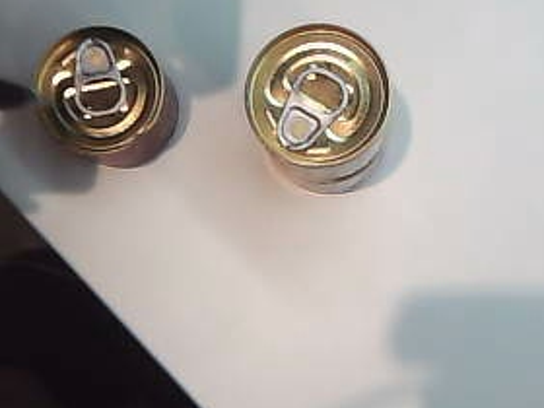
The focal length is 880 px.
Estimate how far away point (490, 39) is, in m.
0.399
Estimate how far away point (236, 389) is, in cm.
38.3
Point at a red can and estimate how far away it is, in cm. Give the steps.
Position in the image: (103, 92)
Opposite edges: (57, 41), (156, 156)
Size in pixels = sqrt((156 - 57)**2 + (156 - 41)**2) = 152 px
Actual size ~ 6.3 cm
Distance from the camera = focal length * actual size / size in pixels = 880 * 6.3 / 152 = 36.5 cm
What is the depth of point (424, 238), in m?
0.389
